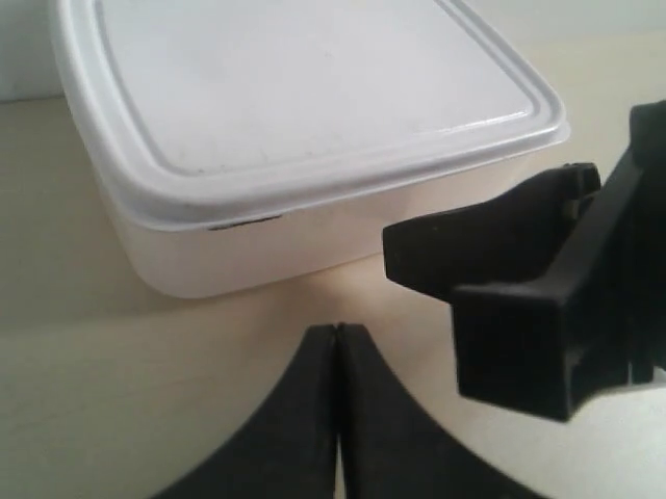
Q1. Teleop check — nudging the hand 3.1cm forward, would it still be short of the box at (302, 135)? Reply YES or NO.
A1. YES

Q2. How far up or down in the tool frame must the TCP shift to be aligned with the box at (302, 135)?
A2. 4.0cm up

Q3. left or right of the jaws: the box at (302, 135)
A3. Left

